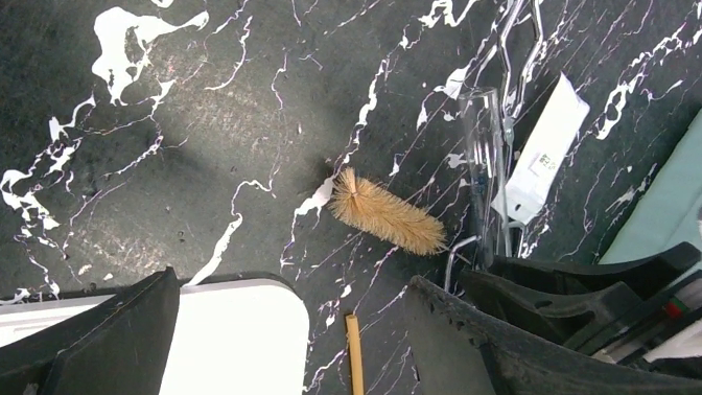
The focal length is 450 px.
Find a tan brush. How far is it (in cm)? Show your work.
Position in the image: (369, 208)
Endpoints: (378, 236), (400, 198)
Span in pixels = sqrt((400 - 378)**2 + (236 - 198)**2) = 44 px
True span ~ 2.5 cm
Depth = focal length * true span / span in pixels = 450 * 2.5 / 44 = 25.6 cm
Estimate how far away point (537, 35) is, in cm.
28.5
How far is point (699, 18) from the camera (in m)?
0.343
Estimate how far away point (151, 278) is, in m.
0.136
